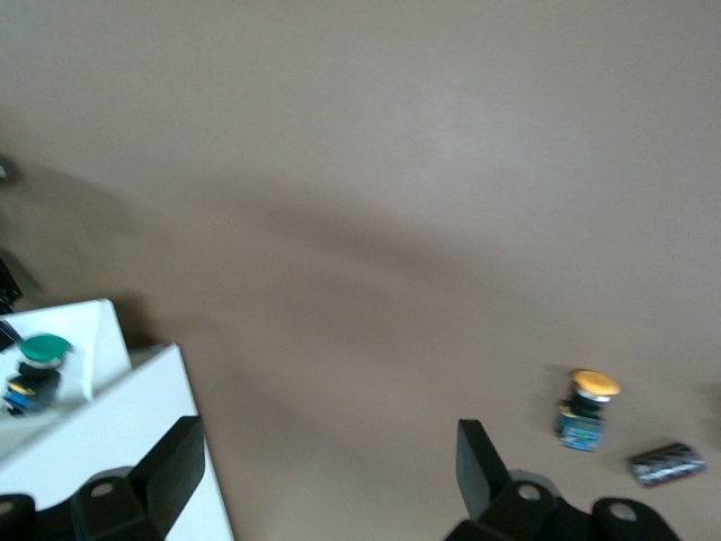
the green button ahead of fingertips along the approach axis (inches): 10.6
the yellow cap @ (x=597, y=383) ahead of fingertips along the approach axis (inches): 10.6
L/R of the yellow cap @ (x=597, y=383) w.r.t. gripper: right
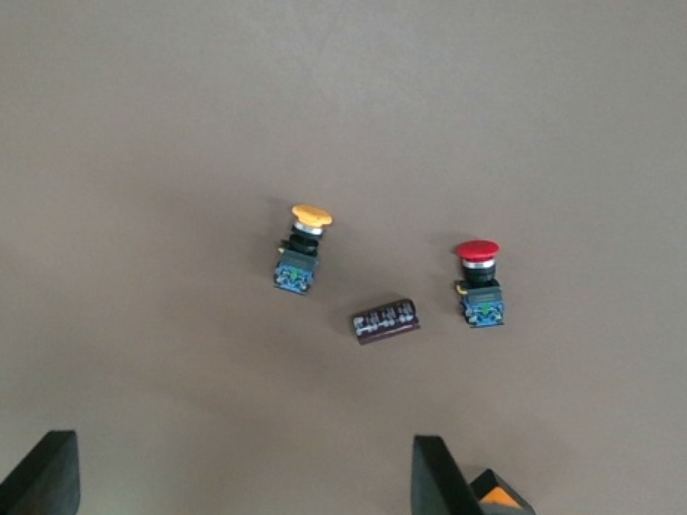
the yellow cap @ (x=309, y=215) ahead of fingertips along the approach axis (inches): 14.7
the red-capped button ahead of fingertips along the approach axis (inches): 14.6
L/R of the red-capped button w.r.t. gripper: right
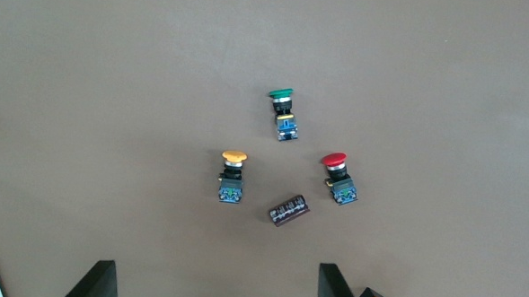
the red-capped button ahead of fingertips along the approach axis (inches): 15.2
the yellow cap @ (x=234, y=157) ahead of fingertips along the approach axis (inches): 15.0
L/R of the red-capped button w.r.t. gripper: right
